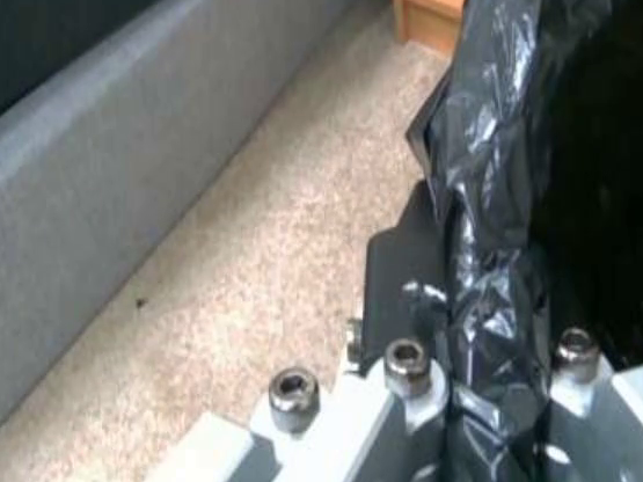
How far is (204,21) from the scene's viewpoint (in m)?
0.578

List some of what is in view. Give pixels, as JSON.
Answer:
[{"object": "black bag liner", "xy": [565, 166]}]

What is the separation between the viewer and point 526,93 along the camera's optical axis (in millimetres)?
105

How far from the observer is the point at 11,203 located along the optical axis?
476mm

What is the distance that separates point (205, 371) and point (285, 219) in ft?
0.511

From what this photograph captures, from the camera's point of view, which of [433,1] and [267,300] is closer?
[267,300]

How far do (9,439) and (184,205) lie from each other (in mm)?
237

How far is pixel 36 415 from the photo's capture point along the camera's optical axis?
0.560 meters

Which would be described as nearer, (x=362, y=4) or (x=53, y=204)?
(x=53, y=204)

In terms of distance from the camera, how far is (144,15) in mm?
532

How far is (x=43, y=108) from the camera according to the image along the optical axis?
1.592 ft

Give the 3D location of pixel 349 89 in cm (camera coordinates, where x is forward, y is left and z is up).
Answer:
(73.7, -3.7, 14.9)

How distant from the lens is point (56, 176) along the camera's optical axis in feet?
1.644

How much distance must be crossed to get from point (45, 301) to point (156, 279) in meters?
0.111

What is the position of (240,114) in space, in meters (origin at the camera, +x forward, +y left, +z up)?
(0.684, 0.096, 0.114)

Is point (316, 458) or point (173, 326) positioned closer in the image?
point (316, 458)

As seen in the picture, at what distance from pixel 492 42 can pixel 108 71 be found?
466mm

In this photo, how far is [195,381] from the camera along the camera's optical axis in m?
0.548
